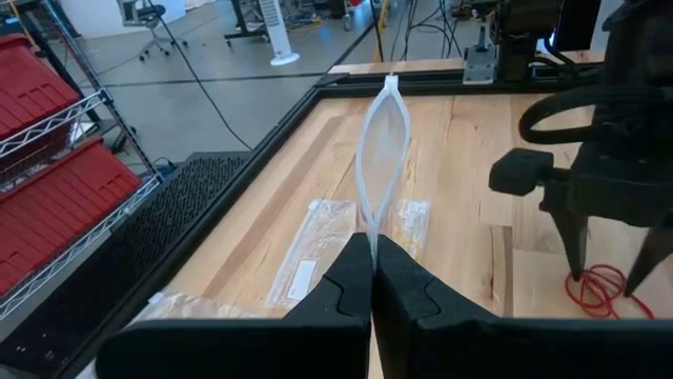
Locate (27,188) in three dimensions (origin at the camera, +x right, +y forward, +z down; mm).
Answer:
(-926, 1002, -12)

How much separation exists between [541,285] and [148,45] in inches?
209.28

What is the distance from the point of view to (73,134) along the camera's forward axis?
1.104m

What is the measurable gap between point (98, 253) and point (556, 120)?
0.873 m

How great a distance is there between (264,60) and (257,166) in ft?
11.629

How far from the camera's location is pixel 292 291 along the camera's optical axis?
0.351 meters

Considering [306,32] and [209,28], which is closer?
[306,32]

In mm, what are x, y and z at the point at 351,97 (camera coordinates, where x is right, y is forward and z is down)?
(25, 694, -194)

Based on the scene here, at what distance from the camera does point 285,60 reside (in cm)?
351.6

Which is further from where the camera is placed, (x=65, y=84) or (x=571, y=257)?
(x=65, y=84)

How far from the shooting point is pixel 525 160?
287 millimetres

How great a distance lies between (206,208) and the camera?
1.539 ft

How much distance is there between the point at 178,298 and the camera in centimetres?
37.1

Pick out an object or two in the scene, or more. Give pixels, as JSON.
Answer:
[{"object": "clear plastic bag", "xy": [384, 148]}]

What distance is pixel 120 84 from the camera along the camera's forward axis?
405.2 cm

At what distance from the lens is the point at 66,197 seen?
1068 millimetres

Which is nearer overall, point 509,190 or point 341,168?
point 509,190
